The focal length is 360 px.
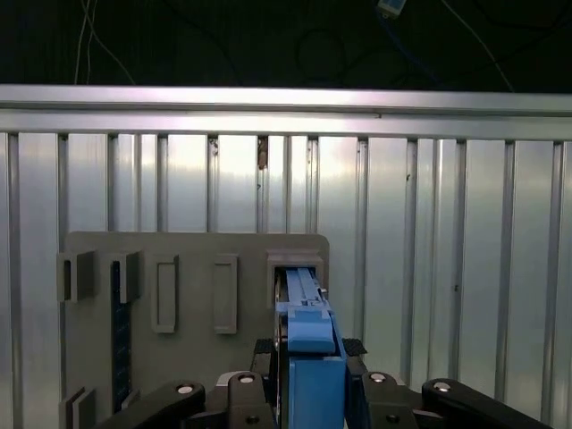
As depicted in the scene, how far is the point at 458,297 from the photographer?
11.46 inches

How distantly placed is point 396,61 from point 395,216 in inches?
38.40

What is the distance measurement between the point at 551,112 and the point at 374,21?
0.963 metres

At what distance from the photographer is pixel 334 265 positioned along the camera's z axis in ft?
0.940

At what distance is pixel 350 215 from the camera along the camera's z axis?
286 mm

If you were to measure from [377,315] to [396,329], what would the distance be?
0.063ft

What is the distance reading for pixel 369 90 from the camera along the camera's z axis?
281 millimetres

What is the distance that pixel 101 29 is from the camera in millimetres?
1101

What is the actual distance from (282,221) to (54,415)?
246mm

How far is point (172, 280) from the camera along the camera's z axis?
26.9 centimetres

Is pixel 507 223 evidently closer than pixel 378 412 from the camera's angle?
No

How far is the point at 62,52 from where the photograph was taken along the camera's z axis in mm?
1104

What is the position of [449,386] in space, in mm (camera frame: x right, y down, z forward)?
(51, 52, 109)

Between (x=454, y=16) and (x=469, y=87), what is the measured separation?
0.725ft

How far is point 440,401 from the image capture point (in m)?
0.105

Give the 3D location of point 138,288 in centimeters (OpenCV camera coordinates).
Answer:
(-11.3, 5.4, 27.5)

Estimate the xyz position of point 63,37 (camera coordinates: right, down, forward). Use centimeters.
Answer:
(-69.1, -57.0, 110.3)

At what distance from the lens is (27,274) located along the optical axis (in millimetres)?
284

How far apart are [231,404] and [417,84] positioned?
118.6 centimetres

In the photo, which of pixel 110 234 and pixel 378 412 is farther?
pixel 110 234
